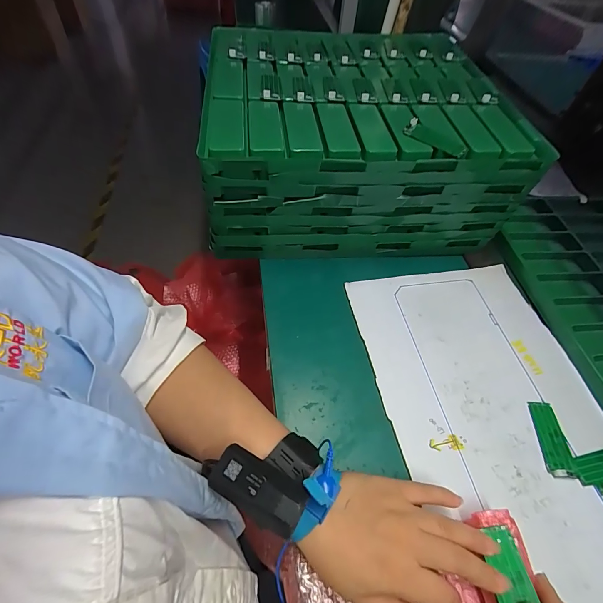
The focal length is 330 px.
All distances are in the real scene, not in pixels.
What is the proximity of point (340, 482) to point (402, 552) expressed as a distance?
6.1 centimetres

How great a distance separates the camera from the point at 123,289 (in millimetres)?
289

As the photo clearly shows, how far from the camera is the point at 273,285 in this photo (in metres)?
0.49

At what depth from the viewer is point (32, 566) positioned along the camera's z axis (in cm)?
12.5

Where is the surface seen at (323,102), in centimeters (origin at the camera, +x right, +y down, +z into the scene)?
(2.8, -25.0, 41.3)

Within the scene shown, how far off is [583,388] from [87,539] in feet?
1.54

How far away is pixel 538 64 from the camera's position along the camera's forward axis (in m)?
1.01

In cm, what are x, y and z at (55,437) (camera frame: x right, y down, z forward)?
(-11.3, 6.2, 15.2)

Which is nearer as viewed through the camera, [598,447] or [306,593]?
[306,593]

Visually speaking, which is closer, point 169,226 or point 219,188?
point 219,188

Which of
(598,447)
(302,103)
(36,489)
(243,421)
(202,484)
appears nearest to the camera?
(36,489)

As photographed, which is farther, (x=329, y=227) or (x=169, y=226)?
(x=169, y=226)

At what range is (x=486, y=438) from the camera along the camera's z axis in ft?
1.09

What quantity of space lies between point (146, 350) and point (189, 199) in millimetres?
1576

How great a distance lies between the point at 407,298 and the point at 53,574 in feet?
1.31

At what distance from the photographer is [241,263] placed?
1.14 m

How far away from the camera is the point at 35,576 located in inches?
4.91

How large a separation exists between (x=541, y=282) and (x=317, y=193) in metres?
0.34

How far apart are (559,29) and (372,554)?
5.385ft

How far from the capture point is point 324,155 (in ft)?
1.12

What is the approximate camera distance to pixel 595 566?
276 mm

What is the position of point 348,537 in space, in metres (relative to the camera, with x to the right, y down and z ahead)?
(0.034, 0.171, 0.238)

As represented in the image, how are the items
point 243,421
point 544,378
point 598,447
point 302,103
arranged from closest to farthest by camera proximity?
point 243,421 → point 598,447 → point 544,378 → point 302,103
